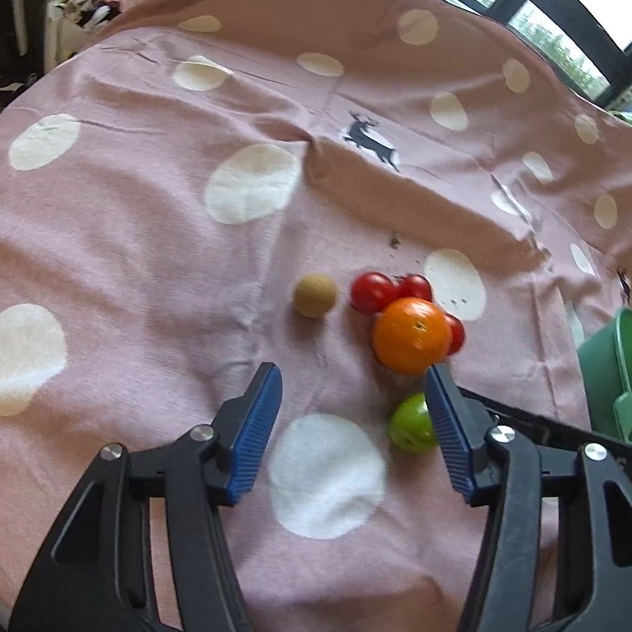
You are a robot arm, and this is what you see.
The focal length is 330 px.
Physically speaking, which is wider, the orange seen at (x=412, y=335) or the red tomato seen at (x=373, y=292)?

the orange

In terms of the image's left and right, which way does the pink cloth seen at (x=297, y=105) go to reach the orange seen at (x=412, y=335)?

right

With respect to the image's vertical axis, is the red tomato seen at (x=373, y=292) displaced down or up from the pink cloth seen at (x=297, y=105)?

down

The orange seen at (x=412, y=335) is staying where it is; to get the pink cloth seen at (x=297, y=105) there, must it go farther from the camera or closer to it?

closer

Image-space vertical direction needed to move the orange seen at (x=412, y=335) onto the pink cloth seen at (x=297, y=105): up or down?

up

